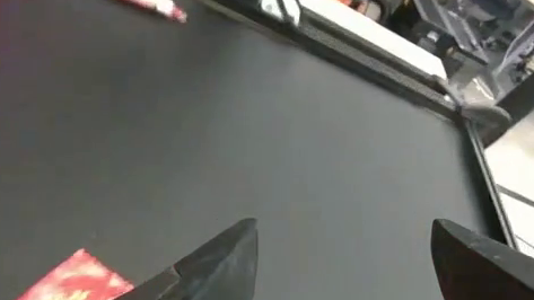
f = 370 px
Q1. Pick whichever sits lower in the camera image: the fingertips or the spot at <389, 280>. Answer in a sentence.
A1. The spot at <389, 280> is lower in the camera image.

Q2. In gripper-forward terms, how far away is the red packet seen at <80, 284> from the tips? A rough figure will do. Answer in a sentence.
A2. Along the gripper's pointing direction, the red packet seen at <80, 284> lies ahead of the fingertips by 7cm.

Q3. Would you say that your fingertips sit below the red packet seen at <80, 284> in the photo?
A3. No.

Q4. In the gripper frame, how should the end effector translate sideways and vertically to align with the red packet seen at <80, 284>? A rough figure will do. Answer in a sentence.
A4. To center the red packet seen at <80, 284> on the tool axis, the gripper moves 14cm to the left and 7cm down.

